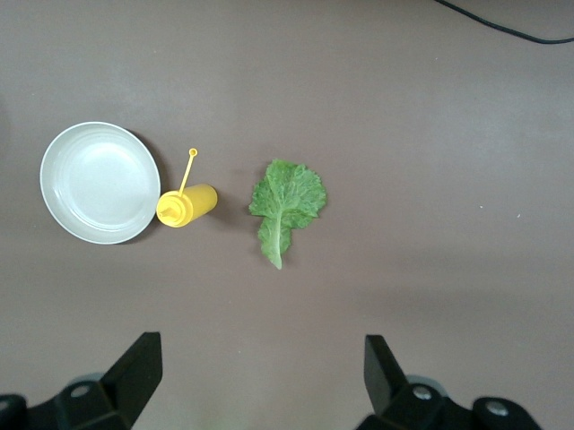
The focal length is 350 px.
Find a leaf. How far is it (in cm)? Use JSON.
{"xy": [290, 196], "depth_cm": 56.0}
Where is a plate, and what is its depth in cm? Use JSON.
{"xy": [99, 172], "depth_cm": 57.6}
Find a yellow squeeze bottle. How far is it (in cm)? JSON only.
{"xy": [182, 206], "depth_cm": 43.4}
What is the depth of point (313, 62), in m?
0.544
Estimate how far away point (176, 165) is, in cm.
57.7
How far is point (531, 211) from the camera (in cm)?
57.4
